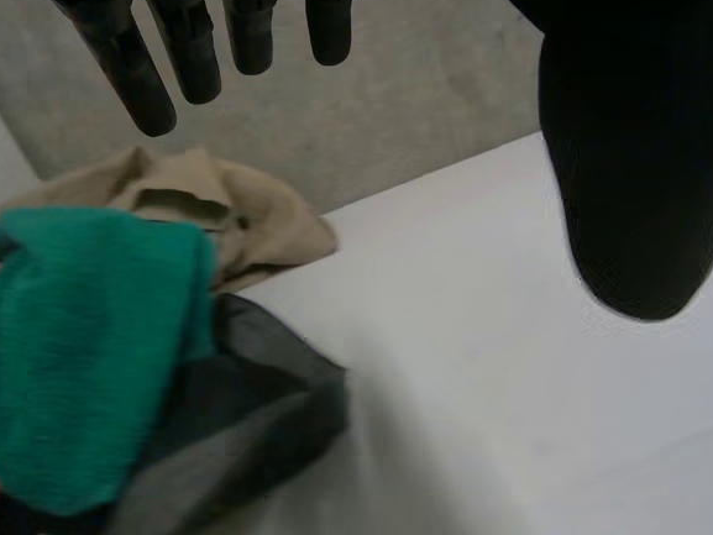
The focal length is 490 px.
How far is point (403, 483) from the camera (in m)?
0.250
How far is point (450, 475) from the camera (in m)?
0.245
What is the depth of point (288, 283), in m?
0.529
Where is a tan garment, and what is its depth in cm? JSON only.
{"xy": [265, 226], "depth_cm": 57.7}
